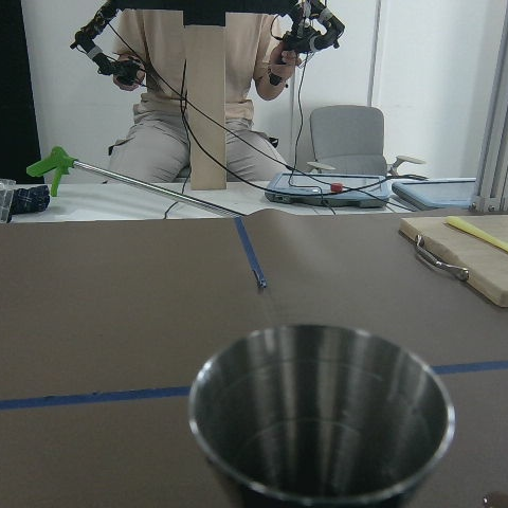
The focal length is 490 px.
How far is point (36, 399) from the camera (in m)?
0.32
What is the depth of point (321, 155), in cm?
248.5
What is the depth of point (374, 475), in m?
0.20
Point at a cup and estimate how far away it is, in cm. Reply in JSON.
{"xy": [311, 415], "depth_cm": 21.2}
